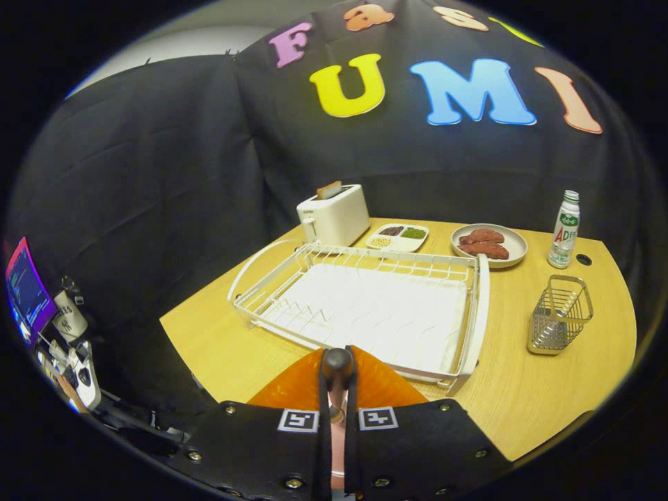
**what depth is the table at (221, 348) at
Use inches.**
14.3 in.

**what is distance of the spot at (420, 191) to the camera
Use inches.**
28.2 in.

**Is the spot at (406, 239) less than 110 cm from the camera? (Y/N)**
Y.

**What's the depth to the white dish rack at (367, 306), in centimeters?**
39.3 cm.

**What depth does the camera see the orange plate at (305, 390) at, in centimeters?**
8.4 cm.

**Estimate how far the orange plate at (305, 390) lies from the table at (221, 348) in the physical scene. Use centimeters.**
37.5 cm.

